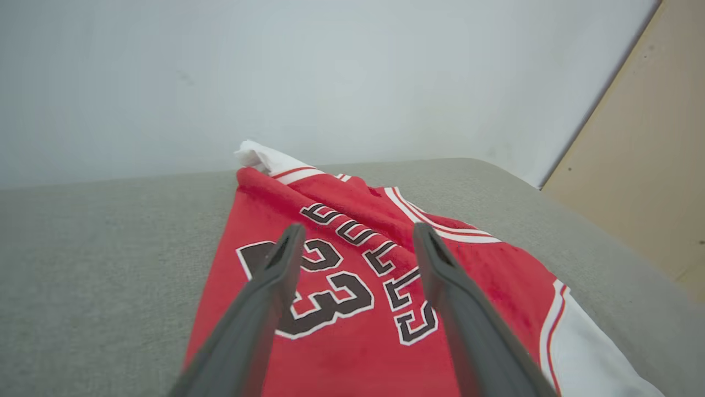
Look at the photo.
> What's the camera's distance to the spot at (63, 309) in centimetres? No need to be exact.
16 centimeters
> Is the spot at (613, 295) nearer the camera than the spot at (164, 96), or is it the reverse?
The spot at (613, 295)
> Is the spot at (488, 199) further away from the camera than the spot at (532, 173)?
No
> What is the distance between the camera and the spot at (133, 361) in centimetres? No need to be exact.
15 centimeters
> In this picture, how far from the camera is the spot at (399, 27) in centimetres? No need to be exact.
55 centimeters
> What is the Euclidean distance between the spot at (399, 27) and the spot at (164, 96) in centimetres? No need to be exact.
45 centimeters
